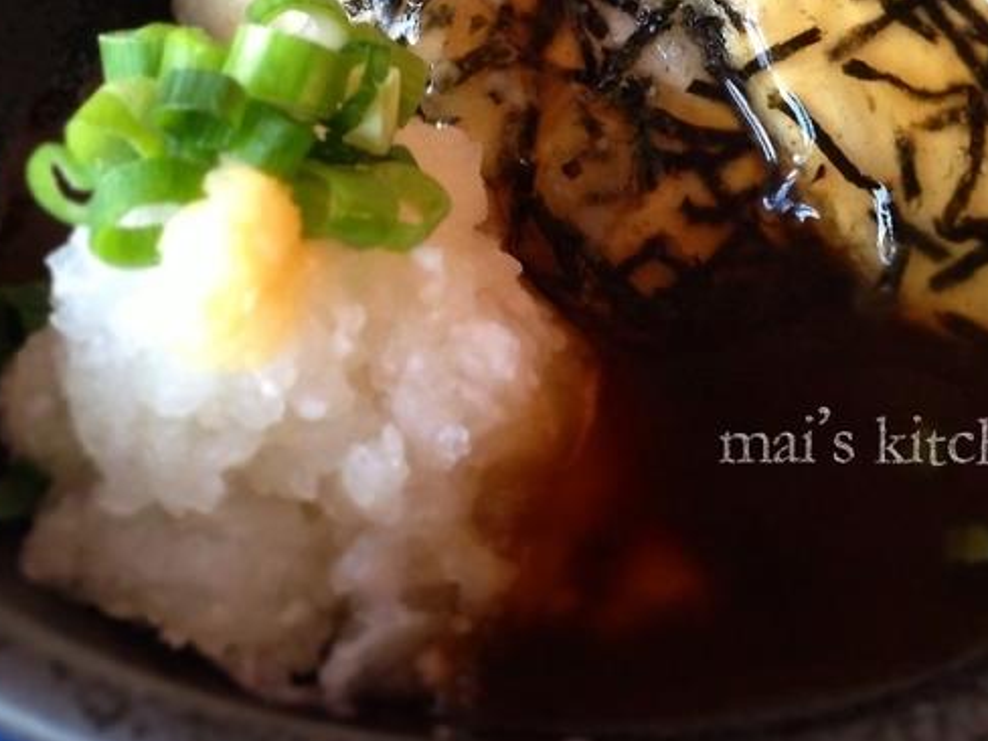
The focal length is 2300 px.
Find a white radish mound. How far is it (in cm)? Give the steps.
Position in the image: (302, 452)
Opposite edges: (39, 517), (590, 387)
Span in pixels = √((590 − 39)² + (517 − 387)²) = 566 px
Actual span ≈ 4.4 cm
Distance = focal length × actual span / span in pixels = 2300 × 4.4 / 566 = 17.9 cm
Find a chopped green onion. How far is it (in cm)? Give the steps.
Position in the image: (250, 118)
Opposite edges: (31, 158), (416, 106)
Span in pixels = √((416 − 31)² + (158 − 106)²) = 388 px
Actual span ≈ 3.0 cm
Distance = focal length × actual span / span in pixels = 2300 × 3.0 / 388 = 17.8 cm
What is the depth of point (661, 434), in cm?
20.5
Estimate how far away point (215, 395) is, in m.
0.17
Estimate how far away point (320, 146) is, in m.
0.18
